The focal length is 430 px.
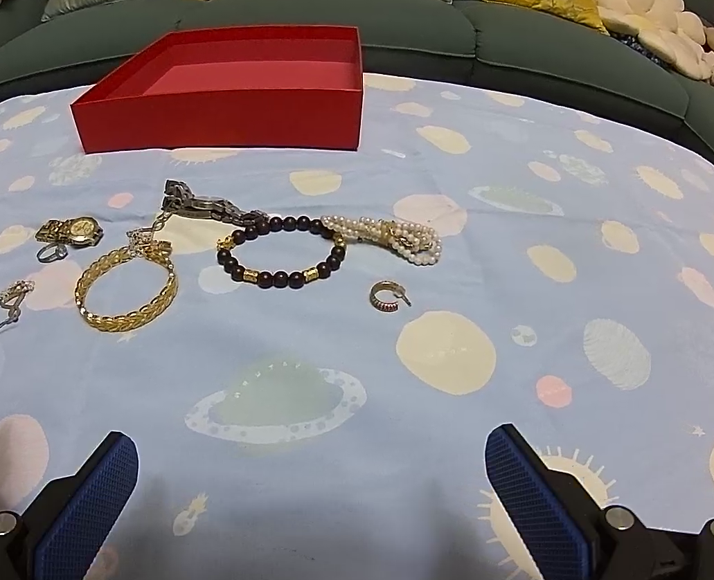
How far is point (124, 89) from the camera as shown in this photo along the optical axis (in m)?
0.352

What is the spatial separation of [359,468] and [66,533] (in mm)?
114

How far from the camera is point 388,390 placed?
18.0cm

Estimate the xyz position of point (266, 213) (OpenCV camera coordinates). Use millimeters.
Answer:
(-55, -47, 255)

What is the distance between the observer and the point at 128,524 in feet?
0.412

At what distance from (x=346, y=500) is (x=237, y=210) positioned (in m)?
0.183

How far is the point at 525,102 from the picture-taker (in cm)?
44.7

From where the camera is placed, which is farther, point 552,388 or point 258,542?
point 552,388

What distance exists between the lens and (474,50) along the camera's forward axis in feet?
2.834

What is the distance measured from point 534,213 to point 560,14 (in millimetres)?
1197

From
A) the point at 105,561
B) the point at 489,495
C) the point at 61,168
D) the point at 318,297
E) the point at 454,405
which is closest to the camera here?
the point at 105,561

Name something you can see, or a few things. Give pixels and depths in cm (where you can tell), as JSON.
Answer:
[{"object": "small hoop earring", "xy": [388, 297]}, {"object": "green sofa", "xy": [377, 16], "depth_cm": 84.0}]

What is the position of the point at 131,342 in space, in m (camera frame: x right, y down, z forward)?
(-0.108, 0.025, 0.183)

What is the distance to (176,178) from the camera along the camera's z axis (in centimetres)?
28.1

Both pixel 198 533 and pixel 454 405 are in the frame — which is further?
pixel 454 405

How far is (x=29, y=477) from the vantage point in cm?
12.8

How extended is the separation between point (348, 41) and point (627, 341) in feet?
1.440

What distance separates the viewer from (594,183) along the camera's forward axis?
0.331 m
